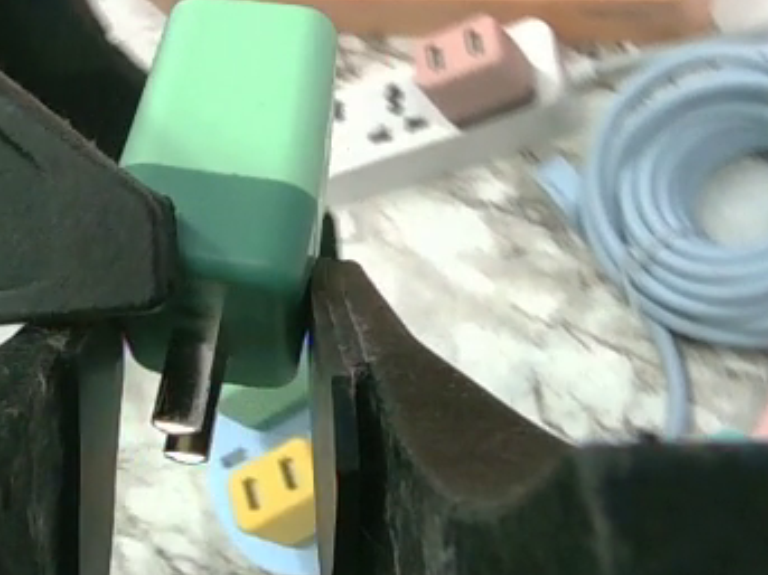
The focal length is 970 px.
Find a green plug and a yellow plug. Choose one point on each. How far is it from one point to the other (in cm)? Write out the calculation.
Green plug: pixel (229, 137), depth ≈ 12.8 cm
Yellow plug: pixel (269, 484), depth ≈ 37.5 cm
Gap across the image ≈ 13.0 cm
Depth gap = 37.5 − 12.8 = 24.7 cm
Straight-line distance = √(gap across the image² + depth gap²) = √(13.0² + 24.7²) = 27.9 cm
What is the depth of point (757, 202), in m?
0.39
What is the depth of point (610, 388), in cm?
39.4
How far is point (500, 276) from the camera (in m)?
0.44
